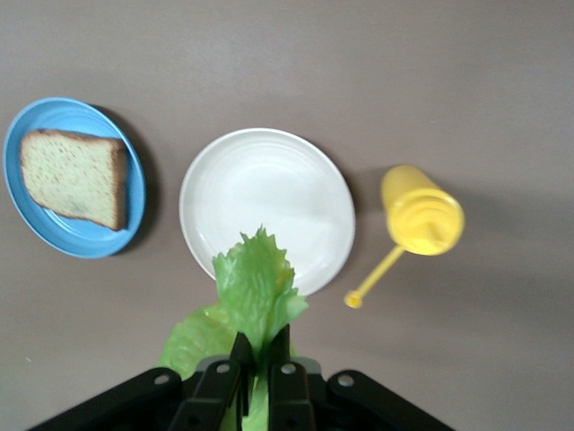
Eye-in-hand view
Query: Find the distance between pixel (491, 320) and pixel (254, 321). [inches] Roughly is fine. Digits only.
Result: 14
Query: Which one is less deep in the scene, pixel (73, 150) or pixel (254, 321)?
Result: pixel (254, 321)
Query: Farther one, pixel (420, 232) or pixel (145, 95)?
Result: pixel (145, 95)
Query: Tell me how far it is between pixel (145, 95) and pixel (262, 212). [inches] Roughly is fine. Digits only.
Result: 8
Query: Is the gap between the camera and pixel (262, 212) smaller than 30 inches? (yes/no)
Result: yes
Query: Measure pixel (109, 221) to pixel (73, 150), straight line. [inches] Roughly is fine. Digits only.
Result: 4
